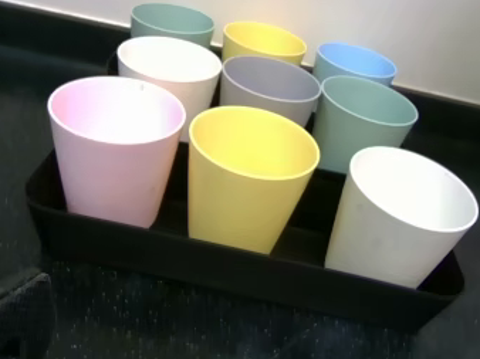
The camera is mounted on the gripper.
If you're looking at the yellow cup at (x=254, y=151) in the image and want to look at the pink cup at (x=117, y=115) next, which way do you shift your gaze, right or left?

left

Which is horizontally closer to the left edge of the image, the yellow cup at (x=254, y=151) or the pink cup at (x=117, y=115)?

the pink cup

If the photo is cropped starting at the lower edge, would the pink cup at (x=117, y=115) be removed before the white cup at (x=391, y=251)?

no

